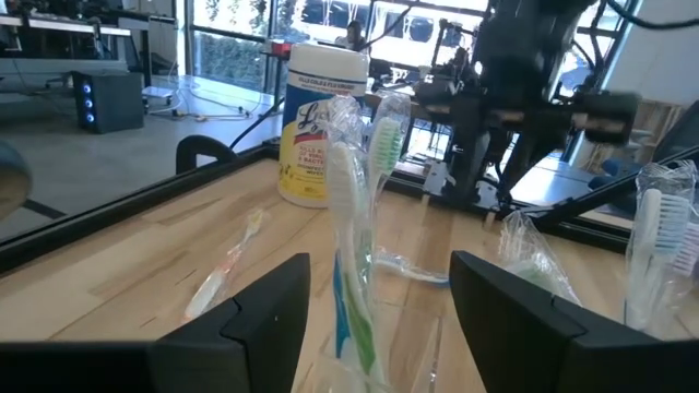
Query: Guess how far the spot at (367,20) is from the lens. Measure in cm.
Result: 410.9 cm
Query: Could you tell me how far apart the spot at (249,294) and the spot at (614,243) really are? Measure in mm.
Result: 627 mm
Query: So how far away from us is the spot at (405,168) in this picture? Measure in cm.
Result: 69.7 cm
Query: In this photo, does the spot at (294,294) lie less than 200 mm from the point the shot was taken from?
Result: Yes
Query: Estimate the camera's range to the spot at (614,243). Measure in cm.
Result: 53.5 cm
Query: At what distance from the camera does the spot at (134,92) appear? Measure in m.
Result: 3.253 m
